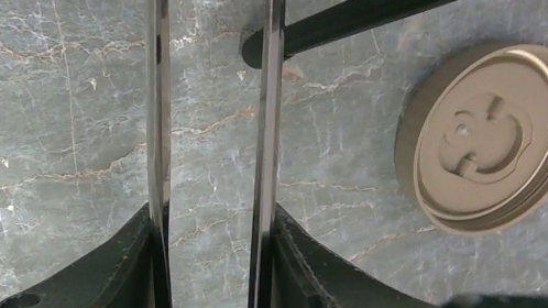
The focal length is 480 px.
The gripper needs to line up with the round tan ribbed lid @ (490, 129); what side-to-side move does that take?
right: 16.7 cm
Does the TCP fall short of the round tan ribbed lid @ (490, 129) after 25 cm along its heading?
no
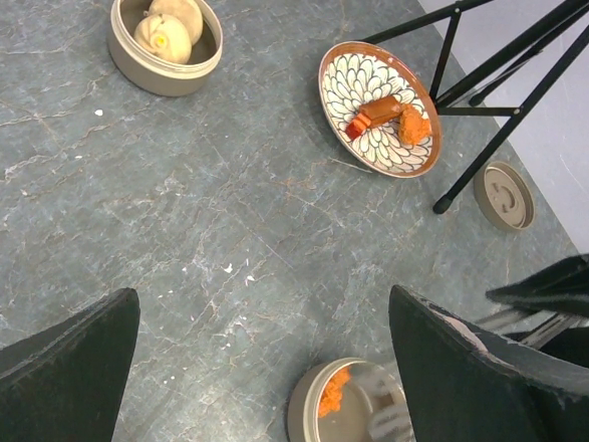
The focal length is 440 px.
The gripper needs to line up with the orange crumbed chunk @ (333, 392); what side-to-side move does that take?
right: 6.5 cm
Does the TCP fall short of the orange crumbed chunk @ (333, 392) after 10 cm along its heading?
no
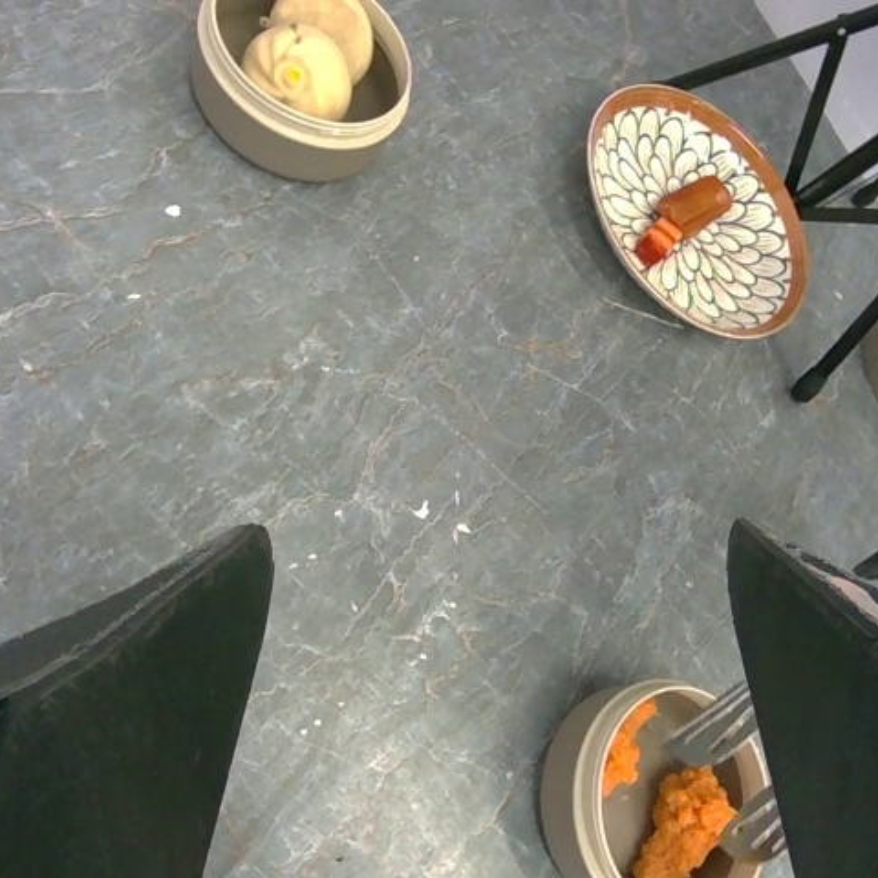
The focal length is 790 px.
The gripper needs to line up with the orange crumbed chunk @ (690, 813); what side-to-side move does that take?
right: 9.8 cm
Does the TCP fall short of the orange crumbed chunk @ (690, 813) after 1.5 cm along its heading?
yes
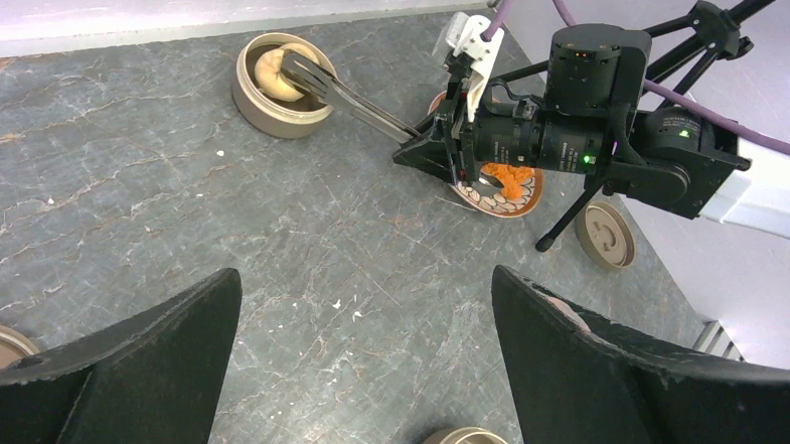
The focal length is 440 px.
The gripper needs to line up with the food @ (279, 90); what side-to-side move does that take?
left: 9.4 cm
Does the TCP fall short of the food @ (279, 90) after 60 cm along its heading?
no
